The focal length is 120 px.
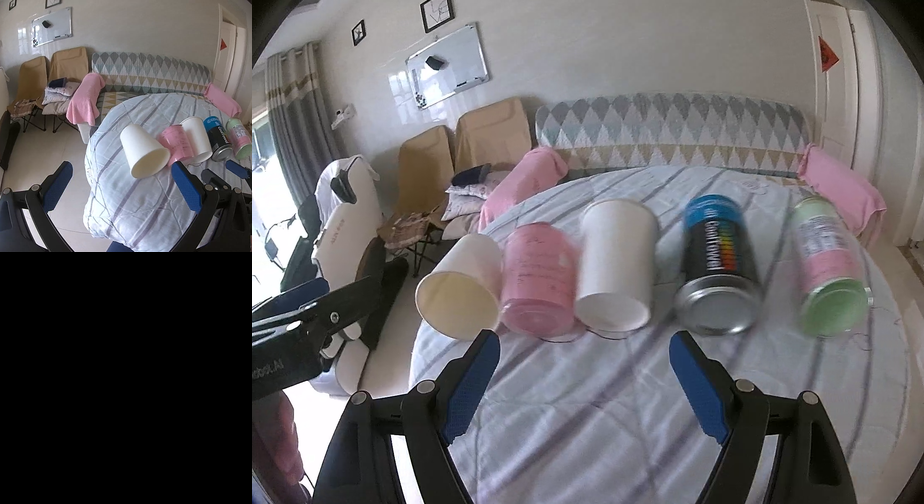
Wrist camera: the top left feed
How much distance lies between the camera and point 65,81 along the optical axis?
108.8cm

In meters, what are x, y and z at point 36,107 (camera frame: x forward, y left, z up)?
(1.046, 0.992, 0.216)

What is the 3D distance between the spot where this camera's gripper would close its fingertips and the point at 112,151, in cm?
11.4

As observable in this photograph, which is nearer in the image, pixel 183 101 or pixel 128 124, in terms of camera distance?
pixel 128 124

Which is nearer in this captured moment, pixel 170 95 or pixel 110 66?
pixel 170 95

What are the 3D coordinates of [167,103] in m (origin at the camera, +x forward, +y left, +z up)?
(0.402, -0.146, 0.079)

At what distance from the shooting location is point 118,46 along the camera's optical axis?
1151 mm

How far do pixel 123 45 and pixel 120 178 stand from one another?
1392 mm

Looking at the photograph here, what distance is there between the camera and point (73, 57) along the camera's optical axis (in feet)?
3.617

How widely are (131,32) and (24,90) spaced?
154.0 centimetres

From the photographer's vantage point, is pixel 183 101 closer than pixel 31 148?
Yes

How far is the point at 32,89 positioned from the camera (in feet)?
3.810

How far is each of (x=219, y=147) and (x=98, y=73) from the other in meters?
1.206

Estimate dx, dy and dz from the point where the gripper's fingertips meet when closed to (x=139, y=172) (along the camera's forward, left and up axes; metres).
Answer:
(0.055, -0.028, -0.039)

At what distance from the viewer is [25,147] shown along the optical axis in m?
1.027

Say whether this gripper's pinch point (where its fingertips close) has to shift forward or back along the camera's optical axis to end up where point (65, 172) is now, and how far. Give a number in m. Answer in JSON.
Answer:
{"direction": "back", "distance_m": 0.043}

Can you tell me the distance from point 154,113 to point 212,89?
4.694 feet

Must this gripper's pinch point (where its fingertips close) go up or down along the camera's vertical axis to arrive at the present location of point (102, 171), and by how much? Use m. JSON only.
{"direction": "down", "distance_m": 0.049}

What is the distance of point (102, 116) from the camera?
0.882m

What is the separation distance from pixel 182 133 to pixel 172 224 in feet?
0.527

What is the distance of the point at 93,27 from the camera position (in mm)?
969

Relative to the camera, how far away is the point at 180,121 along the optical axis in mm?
331

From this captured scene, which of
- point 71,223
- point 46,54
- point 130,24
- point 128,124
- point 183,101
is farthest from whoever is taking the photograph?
point 46,54

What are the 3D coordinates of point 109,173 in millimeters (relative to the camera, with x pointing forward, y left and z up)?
(205, 30, -86)

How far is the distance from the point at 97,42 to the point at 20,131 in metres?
1.566

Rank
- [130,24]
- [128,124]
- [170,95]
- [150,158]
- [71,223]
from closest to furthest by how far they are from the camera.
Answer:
[150,158] → [128,124] → [170,95] → [71,223] → [130,24]

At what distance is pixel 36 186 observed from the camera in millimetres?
59
